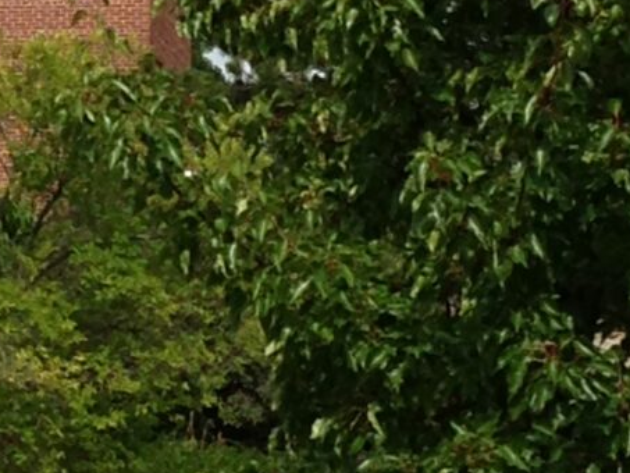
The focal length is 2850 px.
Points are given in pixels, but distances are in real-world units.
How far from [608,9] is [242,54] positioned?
2301 mm

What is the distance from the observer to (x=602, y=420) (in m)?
9.95

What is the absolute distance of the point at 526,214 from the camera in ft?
32.5

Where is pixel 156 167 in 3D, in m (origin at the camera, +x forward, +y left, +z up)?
(11.14, 0.62, 0.27)

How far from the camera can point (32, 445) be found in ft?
67.4

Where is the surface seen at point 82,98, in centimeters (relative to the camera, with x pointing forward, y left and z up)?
(1127, 92, 55)

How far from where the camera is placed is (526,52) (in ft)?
34.1

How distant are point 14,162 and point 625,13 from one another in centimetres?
1300

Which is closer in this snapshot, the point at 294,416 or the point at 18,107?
the point at 294,416

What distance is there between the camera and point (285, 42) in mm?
11417

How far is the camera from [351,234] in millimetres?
11125

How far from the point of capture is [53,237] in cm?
2258

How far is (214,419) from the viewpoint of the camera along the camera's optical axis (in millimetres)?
34032

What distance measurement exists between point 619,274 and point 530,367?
61cm

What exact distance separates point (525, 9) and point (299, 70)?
1.51 m

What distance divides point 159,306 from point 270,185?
10364mm

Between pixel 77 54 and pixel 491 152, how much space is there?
12740 millimetres

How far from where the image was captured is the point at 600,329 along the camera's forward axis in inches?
417

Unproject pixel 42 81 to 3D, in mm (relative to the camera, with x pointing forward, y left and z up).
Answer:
(22403, 2152, 1225)

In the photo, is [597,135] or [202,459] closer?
[597,135]

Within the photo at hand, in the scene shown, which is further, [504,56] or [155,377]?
[155,377]
